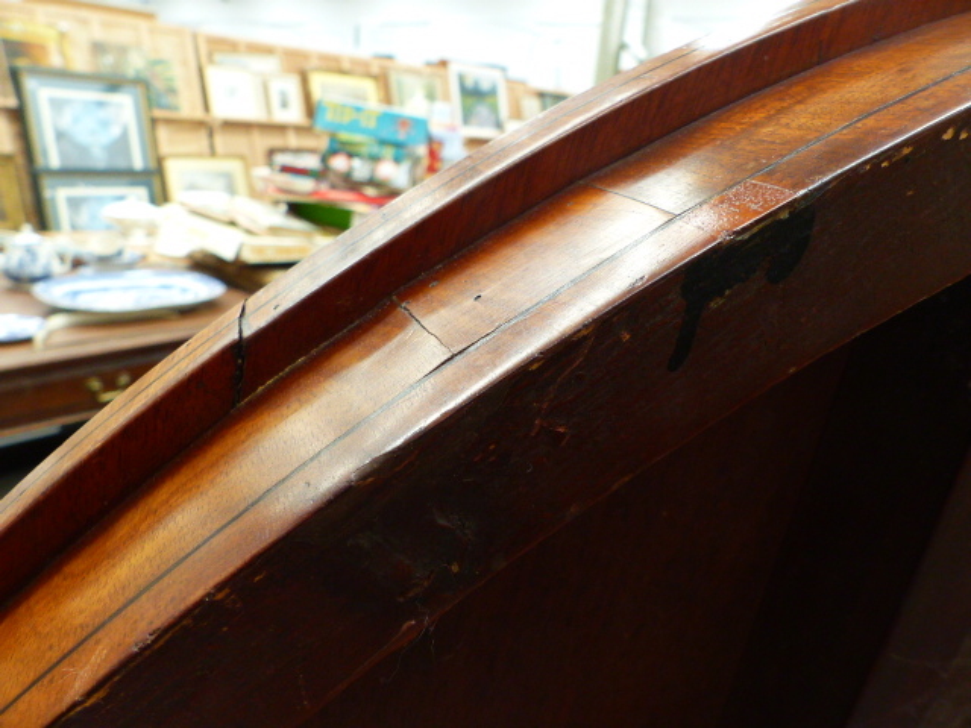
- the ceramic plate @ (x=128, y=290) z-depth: 177.5 centimeters
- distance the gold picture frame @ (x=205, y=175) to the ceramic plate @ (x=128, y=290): 132.8 centimeters
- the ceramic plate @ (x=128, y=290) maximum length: 42.8 centimeters
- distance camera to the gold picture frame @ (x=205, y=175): 296.2 centimeters
